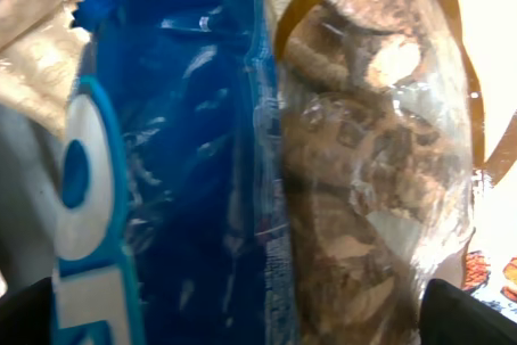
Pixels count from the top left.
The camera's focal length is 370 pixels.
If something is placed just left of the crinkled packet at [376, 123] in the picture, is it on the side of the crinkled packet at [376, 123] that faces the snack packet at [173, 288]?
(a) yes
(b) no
a
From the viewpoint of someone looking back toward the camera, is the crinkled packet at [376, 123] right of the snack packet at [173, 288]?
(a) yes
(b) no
b
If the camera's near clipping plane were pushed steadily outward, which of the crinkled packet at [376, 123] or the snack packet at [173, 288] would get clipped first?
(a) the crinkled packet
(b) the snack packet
b
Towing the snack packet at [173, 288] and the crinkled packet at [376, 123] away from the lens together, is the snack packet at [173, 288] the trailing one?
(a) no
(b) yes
b
